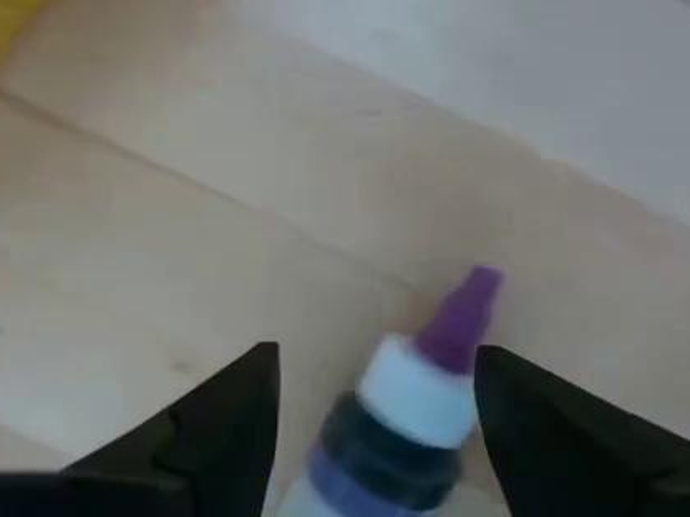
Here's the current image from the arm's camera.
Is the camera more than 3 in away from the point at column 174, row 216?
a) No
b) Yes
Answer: b)
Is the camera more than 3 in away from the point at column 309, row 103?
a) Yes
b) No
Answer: a)
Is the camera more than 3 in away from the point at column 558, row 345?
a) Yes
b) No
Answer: a)
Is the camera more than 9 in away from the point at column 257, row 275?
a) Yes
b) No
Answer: b)
